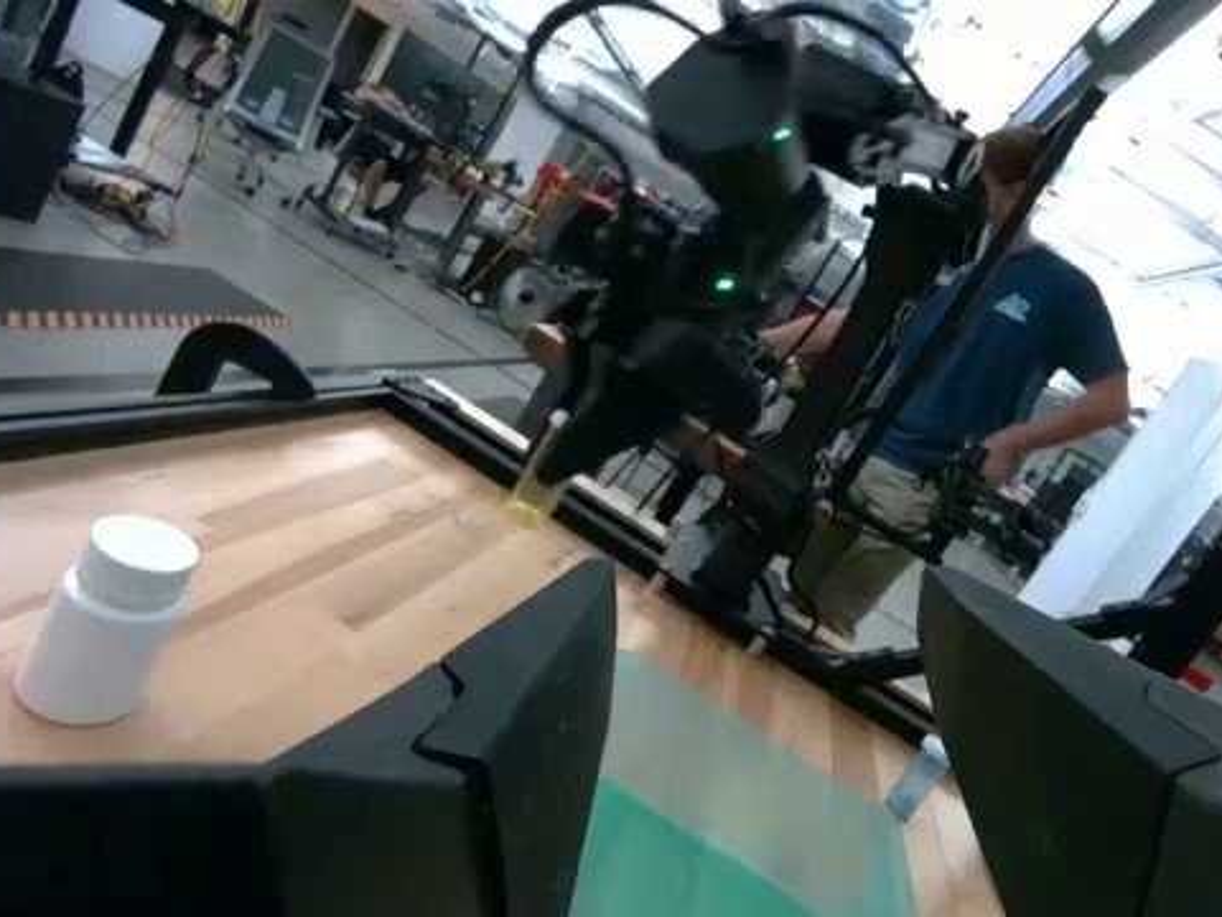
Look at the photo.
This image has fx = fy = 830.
What is the real-world size of the bottle at (115,612) at its longest (inches)?
around 3.2 in
